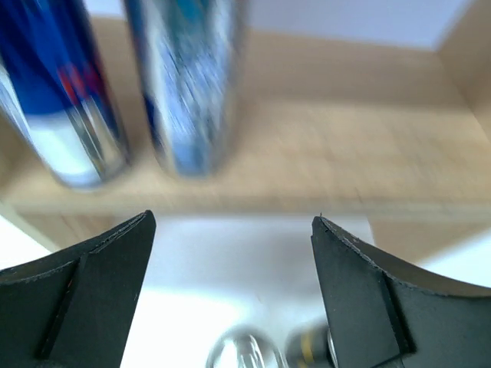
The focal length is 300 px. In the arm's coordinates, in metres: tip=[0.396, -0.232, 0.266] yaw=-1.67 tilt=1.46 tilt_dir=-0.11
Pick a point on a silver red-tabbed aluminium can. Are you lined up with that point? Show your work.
Silver red-tabbed aluminium can: pixel (54, 90)
Spot straight below the gripper: (206, 313)
Offset right in the picture ≈ -0.082 m
Offset up in the picture ≈ 0.034 m
Picture right, in the arm's axes = (cos(yaw), sin(yaw)) = (cos(-1.67), sin(-1.67)) = (-0.099, -0.995)
Picture up, in the arm's axes = (-sin(yaw), cos(yaw)) = (0.995, -0.099)
Move = offset right * picture right + offset up * picture up = -0.082 * (-0.099, -0.995) + 0.034 * (0.995, -0.099) = (0.042, 0.078) m
Target = tip + move = (0.396, -0.232) + (0.042, 0.078) = (0.438, -0.154) m
Length of the move = sqrt(0.042^2 + 0.078^2) = 0.089 m
Lined up (within 0.02 m)? 0.089 >= 0.02, so no
